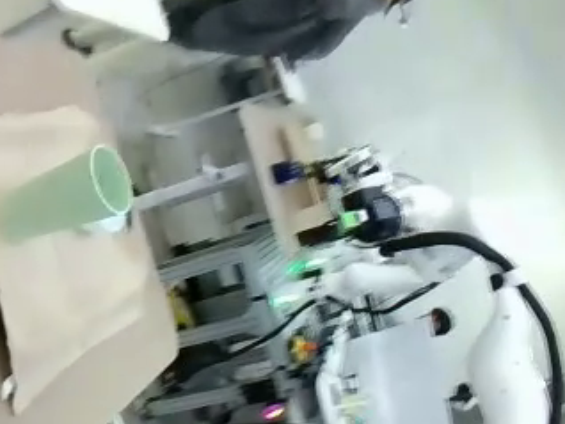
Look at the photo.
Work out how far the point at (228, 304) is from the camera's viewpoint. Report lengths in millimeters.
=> 3082 mm
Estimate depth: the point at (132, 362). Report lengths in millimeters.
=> 986 mm
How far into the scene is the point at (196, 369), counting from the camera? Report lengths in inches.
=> 105.3 in
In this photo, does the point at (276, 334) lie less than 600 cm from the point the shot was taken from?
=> yes
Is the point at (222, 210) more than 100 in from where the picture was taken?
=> yes
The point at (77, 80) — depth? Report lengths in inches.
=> 42.4 in
